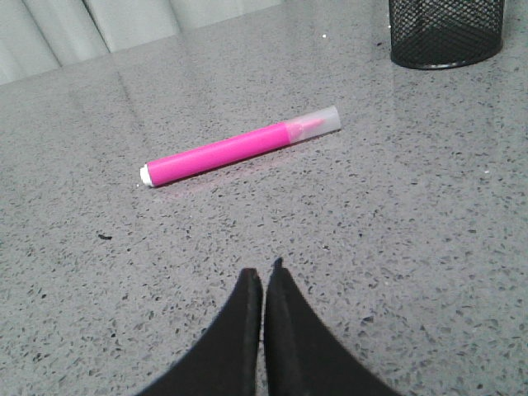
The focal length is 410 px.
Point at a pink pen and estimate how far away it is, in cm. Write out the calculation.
Position in the image: (162, 171)
Edge pixels: (141, 177), (338, 117)
Apparent size = √((338 - 141)² + (177 - 117)²) = 206 px
Physical size ≈ 13.2 cm
Distance from the camera = focal length × physical size / apparent size = 410 × 13.2 / 206 = 26.3 cm
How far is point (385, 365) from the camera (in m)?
0.138
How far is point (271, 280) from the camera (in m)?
0.103
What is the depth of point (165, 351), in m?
0.162
